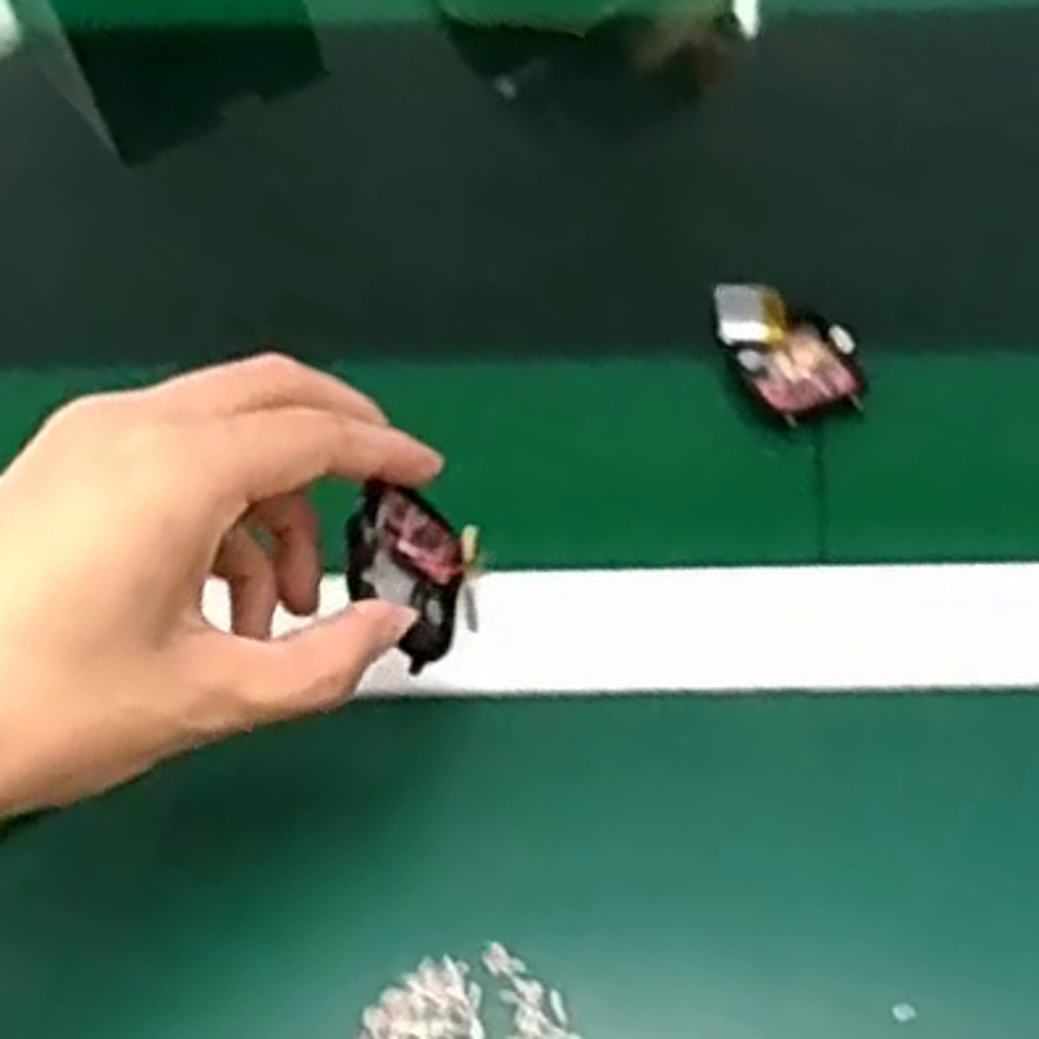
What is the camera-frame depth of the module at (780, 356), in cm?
50.5
